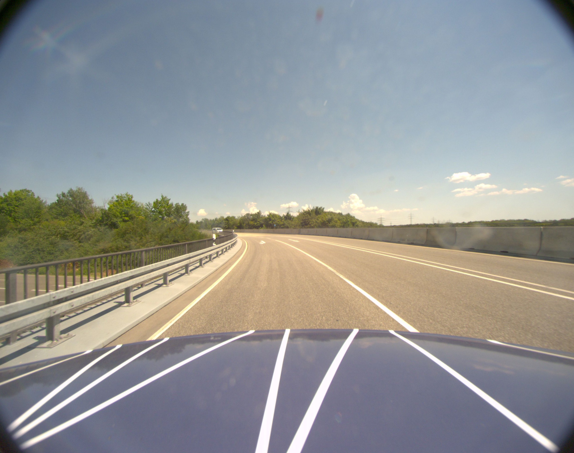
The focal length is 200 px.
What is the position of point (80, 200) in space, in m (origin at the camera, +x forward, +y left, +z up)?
(58.98, 60.64, 8.12)

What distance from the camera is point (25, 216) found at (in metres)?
47.0

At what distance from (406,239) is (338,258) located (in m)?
7.99

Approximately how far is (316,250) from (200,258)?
824 centimetres

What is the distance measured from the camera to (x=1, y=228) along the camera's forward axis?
4469cm

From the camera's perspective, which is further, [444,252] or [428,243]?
[428,243]

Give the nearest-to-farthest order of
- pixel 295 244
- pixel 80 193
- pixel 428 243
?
pixel 428 243 < pixel 295 244 < pixel 80 193

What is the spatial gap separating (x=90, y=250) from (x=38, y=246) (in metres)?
9.88

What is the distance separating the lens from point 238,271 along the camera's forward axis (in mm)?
8214

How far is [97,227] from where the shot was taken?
147 feet

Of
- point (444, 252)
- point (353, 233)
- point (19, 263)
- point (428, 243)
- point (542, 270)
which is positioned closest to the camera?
point (542, 270)

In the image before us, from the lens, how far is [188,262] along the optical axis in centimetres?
664

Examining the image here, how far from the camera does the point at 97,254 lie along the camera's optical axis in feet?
130

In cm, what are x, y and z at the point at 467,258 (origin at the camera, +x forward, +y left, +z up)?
(892, -792, -133)

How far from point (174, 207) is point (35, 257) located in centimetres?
2654

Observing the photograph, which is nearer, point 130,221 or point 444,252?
point 444,252

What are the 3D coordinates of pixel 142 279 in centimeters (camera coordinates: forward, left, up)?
(432, 311, -108)

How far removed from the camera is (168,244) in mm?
42370

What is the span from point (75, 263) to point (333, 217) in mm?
50693

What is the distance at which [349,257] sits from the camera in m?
10.4

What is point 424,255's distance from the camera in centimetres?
1007

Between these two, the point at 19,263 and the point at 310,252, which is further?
the point at 19,263

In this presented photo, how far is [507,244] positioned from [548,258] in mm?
1491
